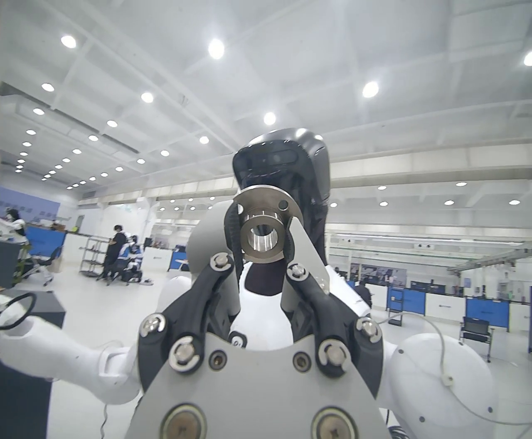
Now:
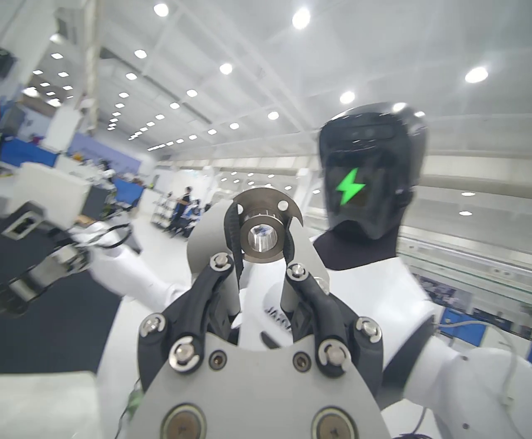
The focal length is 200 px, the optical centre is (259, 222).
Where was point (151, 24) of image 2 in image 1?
[60, 55]
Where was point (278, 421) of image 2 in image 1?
on the gripper
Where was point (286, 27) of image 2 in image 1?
[203, 57]
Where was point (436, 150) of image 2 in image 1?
[350, 156]
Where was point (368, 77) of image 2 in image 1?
[283, 100]
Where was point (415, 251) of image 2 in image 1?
[353, 243]
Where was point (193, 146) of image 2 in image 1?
[122, 178]
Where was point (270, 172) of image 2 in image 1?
[210, 195]
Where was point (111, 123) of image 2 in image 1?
[19, 164]
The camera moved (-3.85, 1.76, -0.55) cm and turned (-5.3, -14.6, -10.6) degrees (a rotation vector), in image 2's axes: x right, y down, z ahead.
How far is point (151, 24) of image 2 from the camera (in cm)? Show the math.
Same point in image 1: (60, 55)
Lens distortion: too large to triangulate
Depth by eye: about 410.5 cm
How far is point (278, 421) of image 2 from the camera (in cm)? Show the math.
Same point in image 1: it moves with the camera, so can't triangulate
Depth by eye: about 4.7 cm
